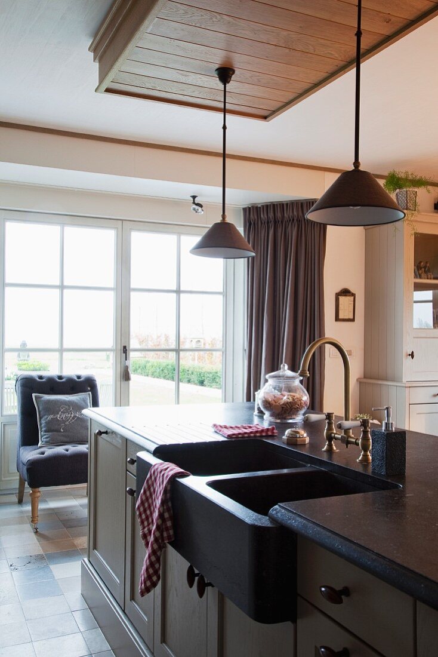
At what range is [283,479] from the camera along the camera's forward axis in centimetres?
176

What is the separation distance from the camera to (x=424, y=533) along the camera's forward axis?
1113 mm

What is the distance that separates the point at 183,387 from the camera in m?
4.87

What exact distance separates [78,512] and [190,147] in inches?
105

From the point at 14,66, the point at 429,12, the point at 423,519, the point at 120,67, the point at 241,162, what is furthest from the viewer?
the point at 241,162

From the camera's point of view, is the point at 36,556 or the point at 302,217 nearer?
the point at 36,556

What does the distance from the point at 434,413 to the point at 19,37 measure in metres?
3.66

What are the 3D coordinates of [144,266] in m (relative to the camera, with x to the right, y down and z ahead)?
(-0.60, -0.50, 4.76)

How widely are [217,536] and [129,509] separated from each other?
3.13 feet

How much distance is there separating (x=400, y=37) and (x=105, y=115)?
190 cm

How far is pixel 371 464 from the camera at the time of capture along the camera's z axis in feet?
5.62

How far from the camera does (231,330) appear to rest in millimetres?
5035

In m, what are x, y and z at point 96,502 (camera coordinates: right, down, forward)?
(-0.57, 0.81, 2.74)

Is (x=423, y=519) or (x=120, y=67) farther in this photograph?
(x=120, y=67)

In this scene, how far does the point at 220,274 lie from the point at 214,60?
2.70 metres

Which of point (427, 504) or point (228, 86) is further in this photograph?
point (228, 86)

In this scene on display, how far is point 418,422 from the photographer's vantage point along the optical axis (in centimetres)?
437

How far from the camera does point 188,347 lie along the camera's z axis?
490 cm

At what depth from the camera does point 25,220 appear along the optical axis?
14.4 feet

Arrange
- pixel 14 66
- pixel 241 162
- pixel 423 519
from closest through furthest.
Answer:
pixel 423 519
pixel 14 66
pixel 241 162

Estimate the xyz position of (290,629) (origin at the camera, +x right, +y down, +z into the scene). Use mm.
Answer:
(153, 642, 1250)

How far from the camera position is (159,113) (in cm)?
343

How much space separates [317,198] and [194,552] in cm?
354
